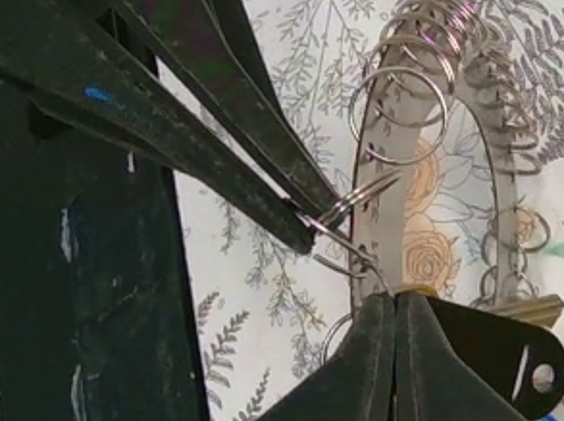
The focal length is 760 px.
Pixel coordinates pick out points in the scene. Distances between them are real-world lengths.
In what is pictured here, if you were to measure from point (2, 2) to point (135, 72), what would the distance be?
0.02 metres

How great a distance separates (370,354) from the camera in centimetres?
10.7

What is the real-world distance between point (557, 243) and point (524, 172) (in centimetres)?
3.2

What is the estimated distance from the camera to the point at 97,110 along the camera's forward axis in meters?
0.14

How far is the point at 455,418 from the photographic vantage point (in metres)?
0.08

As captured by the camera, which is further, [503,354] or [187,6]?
[503,354]

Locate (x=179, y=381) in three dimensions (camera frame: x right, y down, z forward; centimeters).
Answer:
(-4.6, 7.9, 36.0)

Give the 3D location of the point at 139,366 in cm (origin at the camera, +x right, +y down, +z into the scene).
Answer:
(-6.6, 7.4, 37.4)

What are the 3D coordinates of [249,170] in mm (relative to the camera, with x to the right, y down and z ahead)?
(-6, -8, 146)

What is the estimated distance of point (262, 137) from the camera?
0.14 metres

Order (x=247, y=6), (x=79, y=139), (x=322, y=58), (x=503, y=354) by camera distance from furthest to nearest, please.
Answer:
(x=79, y=139) → (x=247, y=6) → (x=322, y=58) → (x=503, y=354)

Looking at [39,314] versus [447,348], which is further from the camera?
[39,314]

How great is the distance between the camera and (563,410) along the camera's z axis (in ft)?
0.86

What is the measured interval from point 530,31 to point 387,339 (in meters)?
0.24

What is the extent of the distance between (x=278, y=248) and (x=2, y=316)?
0.17 meters

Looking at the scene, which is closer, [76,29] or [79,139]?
[76,29]

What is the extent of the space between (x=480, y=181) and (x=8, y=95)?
308 millimetres

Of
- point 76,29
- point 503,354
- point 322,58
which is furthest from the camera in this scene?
point 322,58

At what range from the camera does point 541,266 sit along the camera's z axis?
0.28 meters

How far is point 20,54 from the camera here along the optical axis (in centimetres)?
12.9

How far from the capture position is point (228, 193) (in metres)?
0.15

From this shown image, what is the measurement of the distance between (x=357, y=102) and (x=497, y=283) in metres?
0.11

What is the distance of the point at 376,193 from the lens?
0.17 metres
